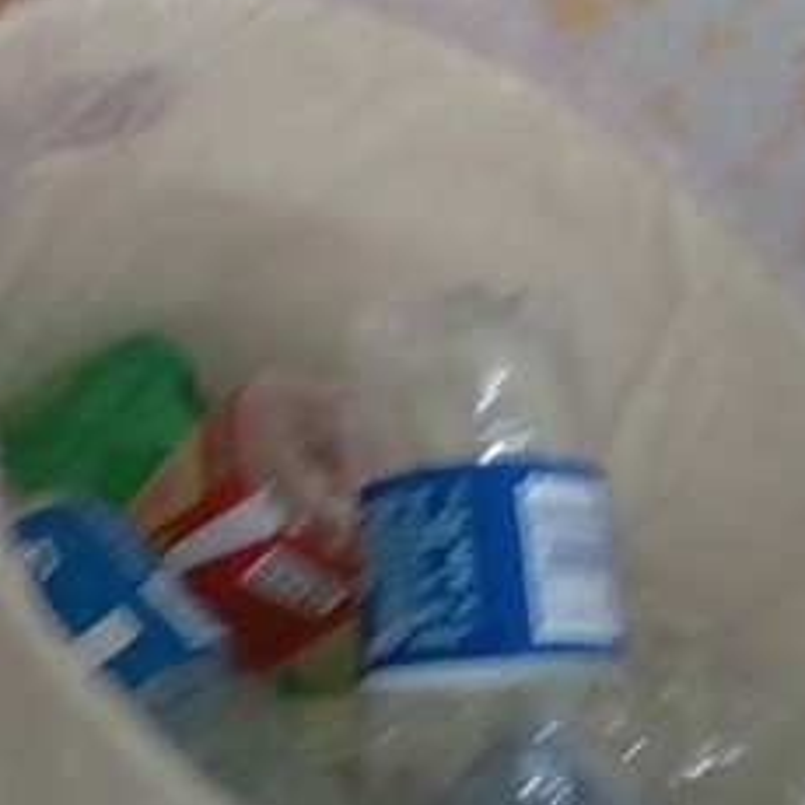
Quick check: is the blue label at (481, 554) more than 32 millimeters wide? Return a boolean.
true

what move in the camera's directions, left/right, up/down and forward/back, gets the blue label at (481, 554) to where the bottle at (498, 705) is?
right by 2 millimeters / down by 29 millimeters / back by 7 millimeters

